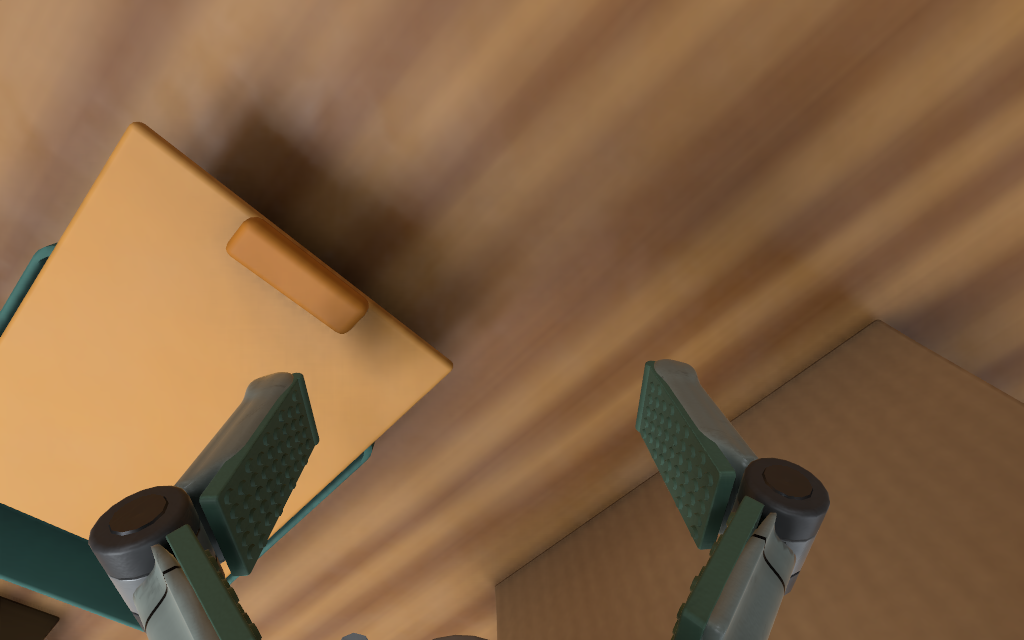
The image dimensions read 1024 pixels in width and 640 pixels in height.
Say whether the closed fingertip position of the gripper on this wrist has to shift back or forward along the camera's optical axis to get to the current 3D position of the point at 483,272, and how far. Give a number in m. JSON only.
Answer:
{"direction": "forward", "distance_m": 0.056}

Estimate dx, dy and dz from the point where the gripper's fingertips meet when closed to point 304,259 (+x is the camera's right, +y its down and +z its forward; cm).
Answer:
(-5.1, -4.1, -0.2)

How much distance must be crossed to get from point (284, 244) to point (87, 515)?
160mm

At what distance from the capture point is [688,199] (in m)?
0.18

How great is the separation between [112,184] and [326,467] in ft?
0.39

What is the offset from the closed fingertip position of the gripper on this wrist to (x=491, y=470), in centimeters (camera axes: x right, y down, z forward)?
(-0.1, 5.7, 10.7)

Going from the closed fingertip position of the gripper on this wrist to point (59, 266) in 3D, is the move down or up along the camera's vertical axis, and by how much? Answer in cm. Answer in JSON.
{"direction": "up", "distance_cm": 4.0}

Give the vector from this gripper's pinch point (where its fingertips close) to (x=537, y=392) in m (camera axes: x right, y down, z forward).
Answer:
(0.022, 0.012, 0.085)

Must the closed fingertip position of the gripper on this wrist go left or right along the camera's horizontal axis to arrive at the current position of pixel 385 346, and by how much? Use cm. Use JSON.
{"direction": "left", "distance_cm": 3.5}

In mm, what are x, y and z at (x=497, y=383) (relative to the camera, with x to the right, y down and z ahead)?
(-7, 30, 216)

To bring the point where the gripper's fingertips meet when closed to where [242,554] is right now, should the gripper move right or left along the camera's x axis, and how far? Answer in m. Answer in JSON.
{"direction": "left", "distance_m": 0.047}

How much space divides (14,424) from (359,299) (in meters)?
0.14

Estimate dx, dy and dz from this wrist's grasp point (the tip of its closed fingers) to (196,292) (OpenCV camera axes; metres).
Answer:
(-0.092, -0.032, 0.011)

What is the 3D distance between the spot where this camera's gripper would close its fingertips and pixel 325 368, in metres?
0.06

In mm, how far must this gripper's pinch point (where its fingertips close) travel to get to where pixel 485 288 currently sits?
70

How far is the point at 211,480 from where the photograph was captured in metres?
0.09

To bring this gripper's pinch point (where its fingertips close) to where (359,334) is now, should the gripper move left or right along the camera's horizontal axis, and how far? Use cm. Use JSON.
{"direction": "left", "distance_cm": 4.3}

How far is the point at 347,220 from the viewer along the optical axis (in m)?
0.18

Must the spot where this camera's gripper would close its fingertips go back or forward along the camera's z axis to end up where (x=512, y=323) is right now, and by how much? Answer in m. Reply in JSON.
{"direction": "forward", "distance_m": 0.068}

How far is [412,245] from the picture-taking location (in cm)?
18.3
